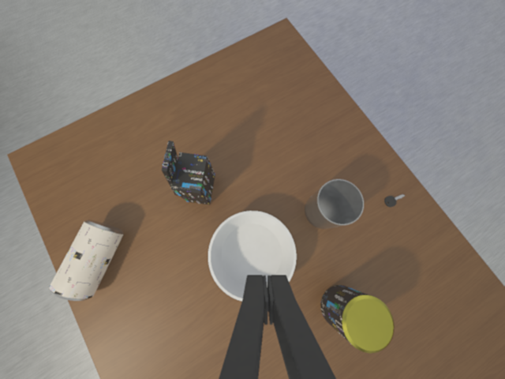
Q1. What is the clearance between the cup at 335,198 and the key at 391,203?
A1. 94 mm.

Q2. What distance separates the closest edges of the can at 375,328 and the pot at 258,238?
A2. 76 mm.

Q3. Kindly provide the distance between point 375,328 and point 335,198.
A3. 228 mm.

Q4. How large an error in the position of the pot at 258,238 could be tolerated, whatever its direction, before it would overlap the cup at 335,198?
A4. 54 mm.

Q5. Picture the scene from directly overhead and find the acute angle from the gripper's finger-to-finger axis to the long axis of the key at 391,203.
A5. 31 deg.

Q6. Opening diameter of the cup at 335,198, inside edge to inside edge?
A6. 73 mm.

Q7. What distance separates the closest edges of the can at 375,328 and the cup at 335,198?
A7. 102 mm.

